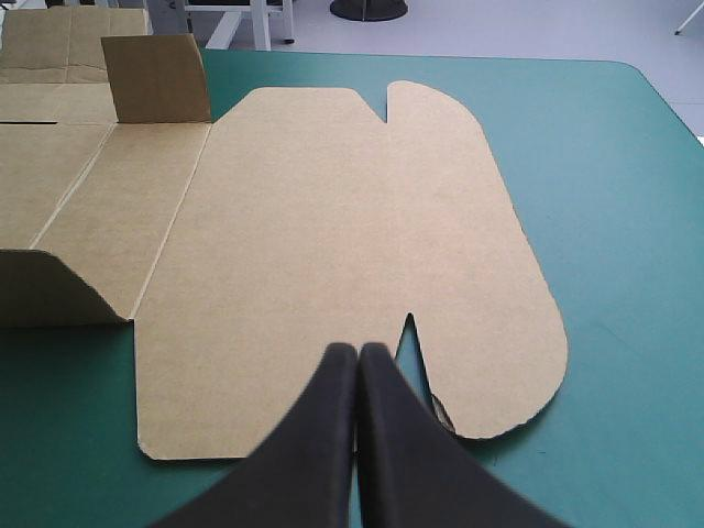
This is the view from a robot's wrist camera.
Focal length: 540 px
Q: closer one? the spot at pixel (329, 79) / the spot at pixel (684, 305)
[A] the spot at pixel (329, 79)
[B] the spot at pixel (684, 305)
A: [B] the spot at pixel (684, 305)
Q: How far is the spot at pixel (669, 20) from me, looking through this camera?
[A] 154.1 centimetres
[B] 286.0 centimetres
A: [B] 286.0 centimetres
Q: From the viewpoint of this shot, is the spot at pixel (523, 19) under 140 centimetres away?
[A] Yes
[B] No
A: [B] No
